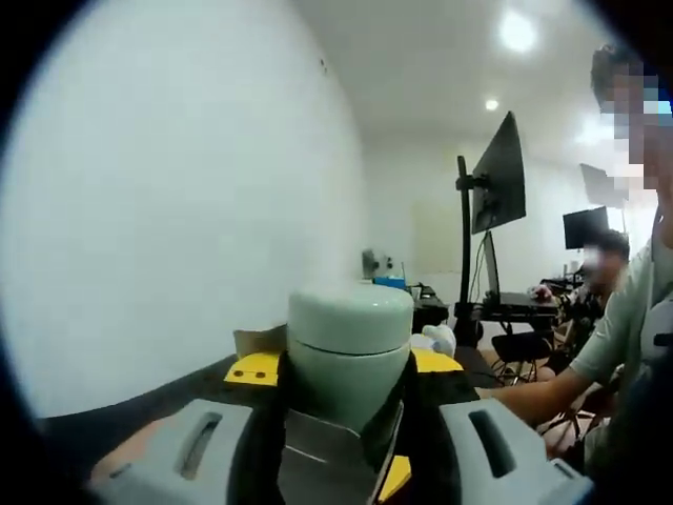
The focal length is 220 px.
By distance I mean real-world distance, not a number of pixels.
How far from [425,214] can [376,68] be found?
1.574 m

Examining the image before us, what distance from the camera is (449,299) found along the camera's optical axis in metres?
2.230

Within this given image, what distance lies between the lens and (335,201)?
1423mm

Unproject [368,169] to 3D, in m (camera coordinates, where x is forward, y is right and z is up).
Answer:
(2.451, 0.319, 0.956)

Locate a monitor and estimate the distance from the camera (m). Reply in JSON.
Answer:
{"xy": [498, 175], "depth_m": 0.604}

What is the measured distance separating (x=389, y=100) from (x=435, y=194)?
3.705 ft

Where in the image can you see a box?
(337, 468)

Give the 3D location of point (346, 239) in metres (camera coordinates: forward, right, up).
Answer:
(1.657, 0.040, 0.095)

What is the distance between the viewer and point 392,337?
0.262 feet

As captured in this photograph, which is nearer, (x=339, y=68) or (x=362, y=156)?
(x=339, y=68)

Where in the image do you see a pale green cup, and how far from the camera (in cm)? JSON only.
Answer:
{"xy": [349, 352], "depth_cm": 7.6}

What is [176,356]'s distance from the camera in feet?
1.131

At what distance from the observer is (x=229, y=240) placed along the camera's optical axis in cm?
54.8

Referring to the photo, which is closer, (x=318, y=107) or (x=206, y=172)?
(x=206, y=172)

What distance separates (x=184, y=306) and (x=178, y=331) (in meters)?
0.060

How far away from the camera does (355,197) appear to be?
1944 millimetres

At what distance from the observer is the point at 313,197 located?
1.090 m

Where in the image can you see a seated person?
[610, 317]

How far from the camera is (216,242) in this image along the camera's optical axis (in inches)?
19.72

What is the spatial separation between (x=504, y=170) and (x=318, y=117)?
1.002m

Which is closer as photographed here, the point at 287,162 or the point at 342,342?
the point at 342,342
